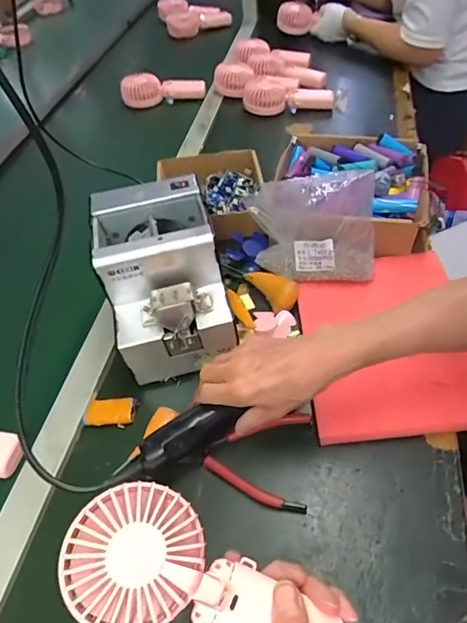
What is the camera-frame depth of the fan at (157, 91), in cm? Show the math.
Edges: (120, 94), (205, 82)
Real size across the view: about 18.7 cm
Size in pixels = sqrt((205 - 120)^2 + (94 - 82)^2) = 86 px
Focal length: about 440 px
Depth = focal length * real size / size in pixels = 440 * 18.7 / 86 = 95.7 cm
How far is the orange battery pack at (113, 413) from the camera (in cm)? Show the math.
Edges: (86, 412), (135, 411)
Real size across the view: about 5.5 cm
Size in pixels = sqrt((135 - 86)^2 + (412 - 411)^2) = 49 px
Depth = focal length * real size / size in pixels = 440 * 5.5 / 49 = 49.4 cm
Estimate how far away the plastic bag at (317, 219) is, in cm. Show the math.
Edges: (245, 203), (372, 203)
Real size across the view: about 16.5 cm
Size in pixels = 372 - 245 = 127 px
Depth = focal length * real size / size in pixels = 440 * 16.5 / 127 = 57.2 cm
